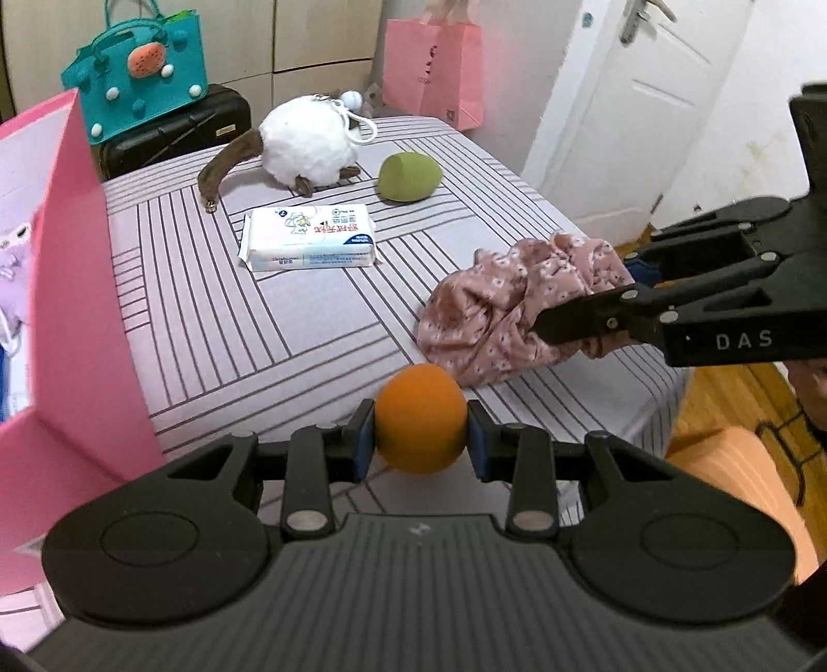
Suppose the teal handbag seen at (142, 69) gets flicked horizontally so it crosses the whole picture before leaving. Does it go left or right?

right

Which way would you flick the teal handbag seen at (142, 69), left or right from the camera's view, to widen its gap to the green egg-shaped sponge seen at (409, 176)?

left

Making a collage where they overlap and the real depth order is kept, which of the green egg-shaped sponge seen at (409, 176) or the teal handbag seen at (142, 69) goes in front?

the green egg-shaped sponge

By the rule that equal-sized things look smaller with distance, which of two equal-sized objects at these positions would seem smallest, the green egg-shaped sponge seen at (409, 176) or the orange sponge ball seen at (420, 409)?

the green egg-shaped sponge

